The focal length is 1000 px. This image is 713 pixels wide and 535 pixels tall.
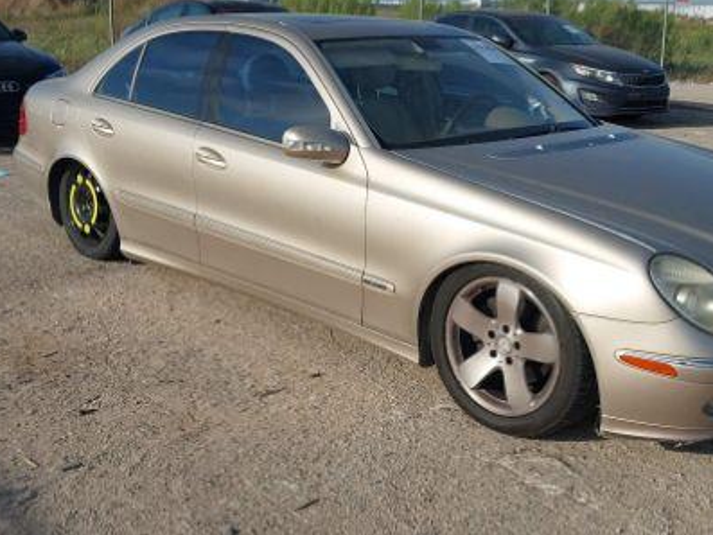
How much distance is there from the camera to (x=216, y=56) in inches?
197

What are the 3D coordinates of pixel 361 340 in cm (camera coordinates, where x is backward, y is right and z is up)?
(-444, 2, -32)

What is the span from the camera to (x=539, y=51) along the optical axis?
12.9 metres

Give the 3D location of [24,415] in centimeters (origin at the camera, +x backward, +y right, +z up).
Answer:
(-394, -129, -57)

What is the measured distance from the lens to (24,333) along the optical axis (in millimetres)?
4846

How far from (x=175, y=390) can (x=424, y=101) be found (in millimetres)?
1702

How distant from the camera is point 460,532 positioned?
3158 mm

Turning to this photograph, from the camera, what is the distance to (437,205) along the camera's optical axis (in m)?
3.89

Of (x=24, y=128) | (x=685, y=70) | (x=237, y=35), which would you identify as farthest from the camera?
(x=685, y=70)

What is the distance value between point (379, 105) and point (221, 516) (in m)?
2.00

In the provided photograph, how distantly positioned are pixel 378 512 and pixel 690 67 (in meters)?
23.1

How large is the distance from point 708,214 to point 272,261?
6.17 ft

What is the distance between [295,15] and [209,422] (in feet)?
7.86

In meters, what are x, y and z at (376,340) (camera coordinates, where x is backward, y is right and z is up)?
(-4.20, 0.08, -0.30)

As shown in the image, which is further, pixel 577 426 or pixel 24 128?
pixel 24 128

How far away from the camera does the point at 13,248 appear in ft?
20.6

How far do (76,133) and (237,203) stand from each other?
4.87ft

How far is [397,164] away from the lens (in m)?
4.07

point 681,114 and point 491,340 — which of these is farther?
point 681,114

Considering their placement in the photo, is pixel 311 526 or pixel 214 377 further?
pixel 214 377

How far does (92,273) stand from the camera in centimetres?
576

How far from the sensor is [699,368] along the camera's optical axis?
130 inches

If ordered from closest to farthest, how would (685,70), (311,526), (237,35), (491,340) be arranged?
(311,526), (491,340), (237,35), (685,70)
